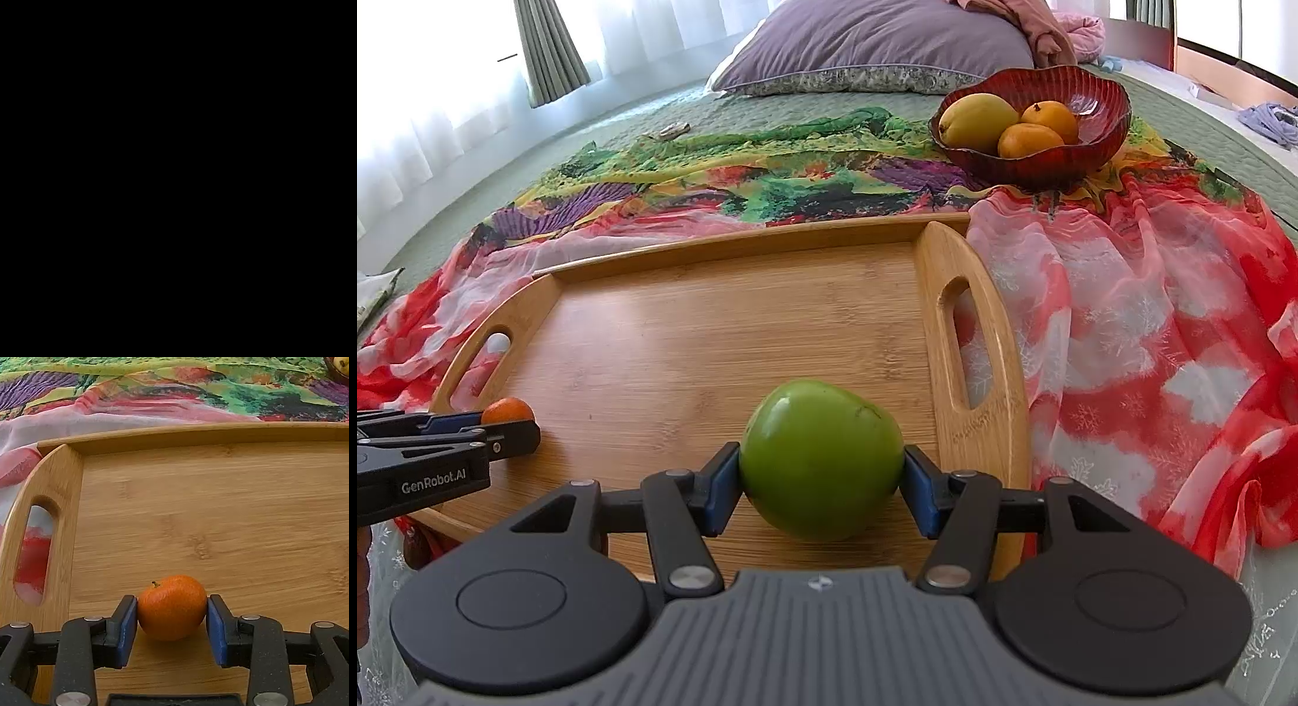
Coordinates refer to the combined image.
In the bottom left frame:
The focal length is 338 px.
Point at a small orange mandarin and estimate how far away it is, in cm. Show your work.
Location: (172, 607)
Endpoints: (172, 575), (172, 641)
Apparent size = 641 − 575 = 66 px
True size ≈ 3.0 cm
Distance = focal length × true size / apparent size = 338 × 3.0 / 66 = 15.4 cm
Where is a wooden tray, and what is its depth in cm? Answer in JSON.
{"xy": [243, 508], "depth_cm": 23.7}
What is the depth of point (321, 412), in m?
0.359
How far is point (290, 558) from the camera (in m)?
0.205
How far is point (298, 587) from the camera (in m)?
0.189
